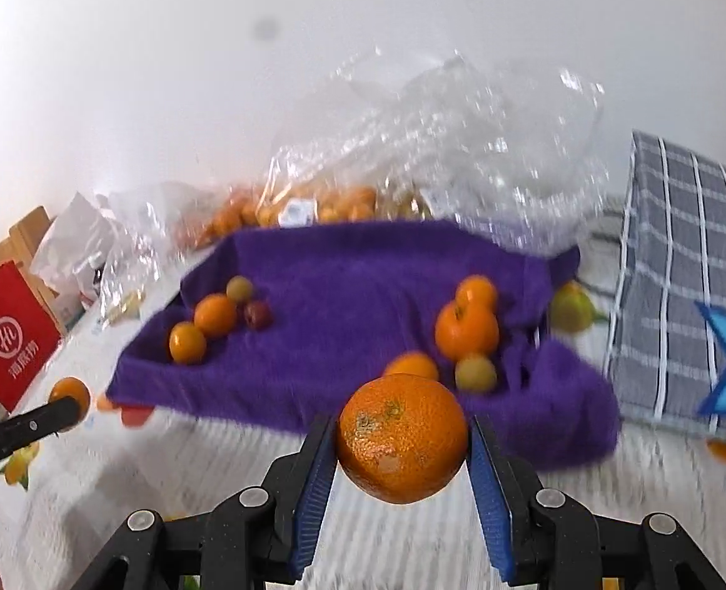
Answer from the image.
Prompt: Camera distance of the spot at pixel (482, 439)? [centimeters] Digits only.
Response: 9.7

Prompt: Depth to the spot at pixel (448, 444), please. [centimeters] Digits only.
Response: 10.0

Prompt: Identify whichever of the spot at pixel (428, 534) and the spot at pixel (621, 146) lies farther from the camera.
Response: spot at pixel (621, 146)

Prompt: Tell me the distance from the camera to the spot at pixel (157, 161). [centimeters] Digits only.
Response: 60.7

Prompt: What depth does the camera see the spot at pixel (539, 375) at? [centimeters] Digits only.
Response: 19.1

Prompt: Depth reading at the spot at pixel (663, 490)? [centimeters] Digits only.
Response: 14.0

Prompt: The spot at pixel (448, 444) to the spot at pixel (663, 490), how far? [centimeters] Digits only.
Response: 15.6

